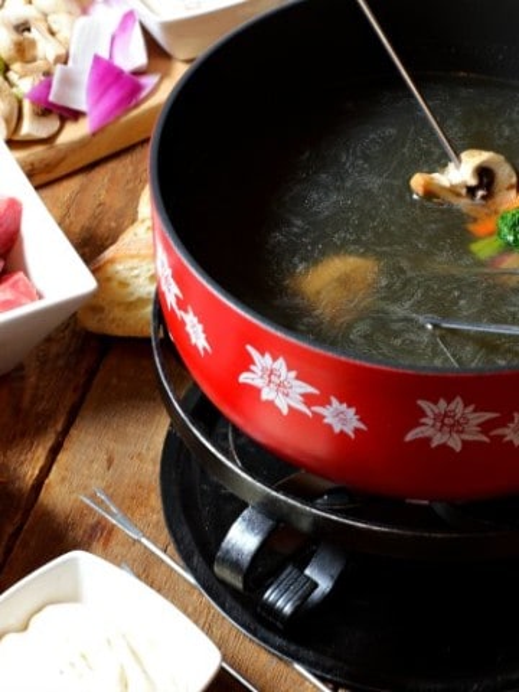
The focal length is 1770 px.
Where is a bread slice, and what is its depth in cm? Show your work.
Location: (124, 283)
Edges: (110, 335), (146, 188)
Apparent size = sqrt((146 - 110)^2 + (335 - 188)^2) = 151 px
Real size ≈ 8.0 cm
Depth = focal length * real size / apparent size = 1770 * 8.0 / 151 = 93.8 cm
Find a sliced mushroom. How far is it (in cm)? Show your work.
Location: (338, 287)
Edges: (300, 296), (376, 276)
Apparent size = sqrt((376 - 300)^2 + (296 - 276)^2) = 79 px
Real size ≈ 3.4 cm
Depth = focal length * real size / apparent size = 1770 * 3.4 / 79 = 76.2 cm
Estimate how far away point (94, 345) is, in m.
0.961
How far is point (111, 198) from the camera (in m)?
1.047
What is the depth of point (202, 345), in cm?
71.6
